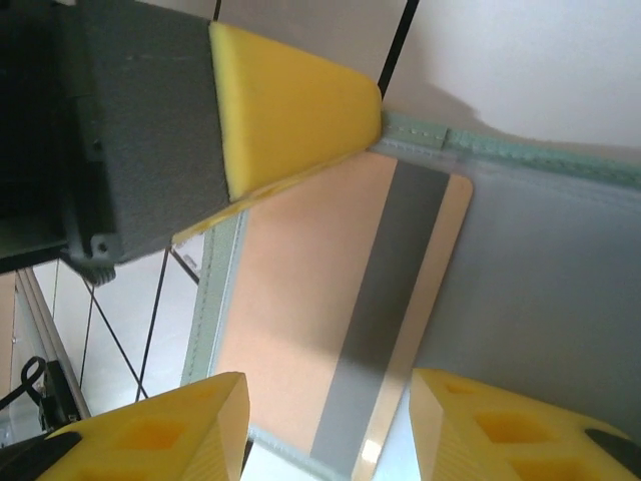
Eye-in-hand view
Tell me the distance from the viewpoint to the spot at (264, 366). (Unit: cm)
Estimated at 14.2 cm.
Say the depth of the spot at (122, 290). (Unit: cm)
Roughly 26.0 cm from the viewpoint.
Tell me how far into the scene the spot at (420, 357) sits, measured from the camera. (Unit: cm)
Around 10.7 cm.
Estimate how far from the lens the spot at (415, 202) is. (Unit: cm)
Estimated at 10.4 cm.
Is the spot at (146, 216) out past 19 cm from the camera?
nope
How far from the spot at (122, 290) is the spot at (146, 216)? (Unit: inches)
Around 8.0 in.
